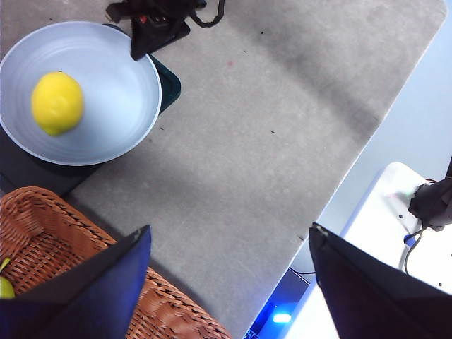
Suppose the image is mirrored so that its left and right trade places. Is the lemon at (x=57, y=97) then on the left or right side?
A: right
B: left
A
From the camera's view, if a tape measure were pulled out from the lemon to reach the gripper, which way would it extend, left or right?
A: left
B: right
B
